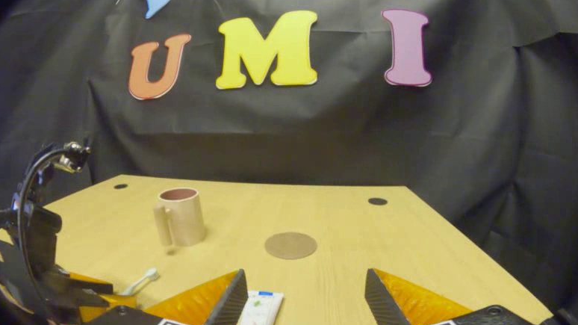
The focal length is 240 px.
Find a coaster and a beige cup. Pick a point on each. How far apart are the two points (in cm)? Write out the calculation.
Coaster: at (290, 245), depth ≈ 39.5 cm
Beige cup: at (178, 211), depth ≈ 34.7 cm
Difference in the image plane ≈ 19.8 cm
Depth difference = 39.5 - 34.7 = 4.8 cm
Straight-line distance = √(difference in the image plane² + depth difference²) = √(19.8² + 4.8²) = 20.4 cm
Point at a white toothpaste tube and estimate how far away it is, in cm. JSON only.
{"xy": [258, 318], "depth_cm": 20.8}
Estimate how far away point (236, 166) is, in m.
0.81
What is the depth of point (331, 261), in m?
0.35
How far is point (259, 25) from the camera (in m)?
0.71
